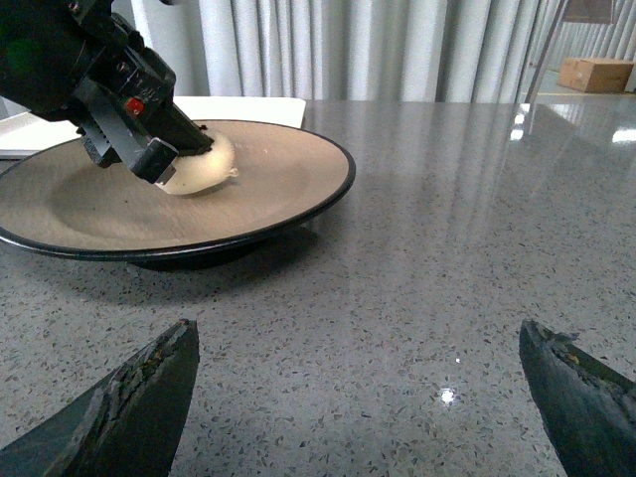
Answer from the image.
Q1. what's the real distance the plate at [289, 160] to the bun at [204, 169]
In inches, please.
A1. 2.8 in

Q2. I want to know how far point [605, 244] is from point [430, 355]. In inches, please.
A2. 7.2 in

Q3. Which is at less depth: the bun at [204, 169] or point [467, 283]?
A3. point [467, 283]

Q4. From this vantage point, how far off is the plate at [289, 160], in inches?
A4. 12.5 in

